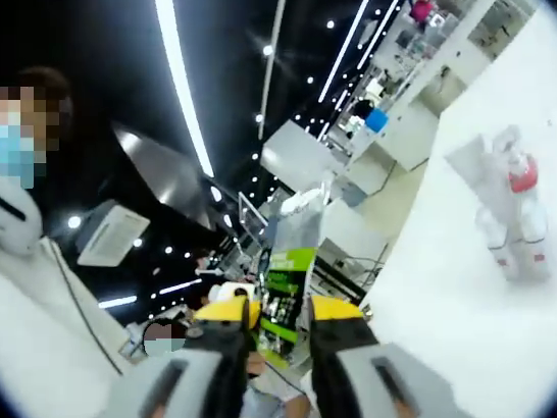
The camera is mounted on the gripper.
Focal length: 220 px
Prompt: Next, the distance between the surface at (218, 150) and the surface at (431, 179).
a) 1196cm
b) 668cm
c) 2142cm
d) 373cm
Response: d

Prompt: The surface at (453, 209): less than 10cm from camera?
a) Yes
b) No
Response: b

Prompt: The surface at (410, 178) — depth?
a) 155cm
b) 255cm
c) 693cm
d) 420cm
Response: b

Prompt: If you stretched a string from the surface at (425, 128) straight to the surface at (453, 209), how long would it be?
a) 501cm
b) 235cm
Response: b

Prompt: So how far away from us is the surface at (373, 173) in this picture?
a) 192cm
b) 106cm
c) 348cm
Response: c

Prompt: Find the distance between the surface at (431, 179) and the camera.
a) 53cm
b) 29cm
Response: a

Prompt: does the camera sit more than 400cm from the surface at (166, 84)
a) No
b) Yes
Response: a

